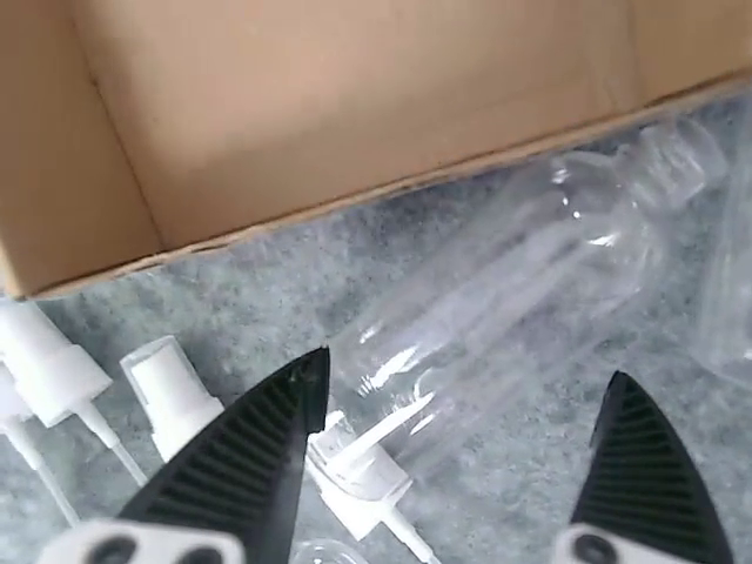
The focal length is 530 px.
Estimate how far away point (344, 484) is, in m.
0.173
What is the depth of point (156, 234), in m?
0.189
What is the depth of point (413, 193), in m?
0.150
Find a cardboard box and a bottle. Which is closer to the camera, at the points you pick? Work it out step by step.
Cardboard box: at (173, 128), depth ≈ 17.8 cm
Bottle: at (525, 288), depth ≈ 14.8 cm
Comparison: 14.8 < 17.8
Closer: bottle
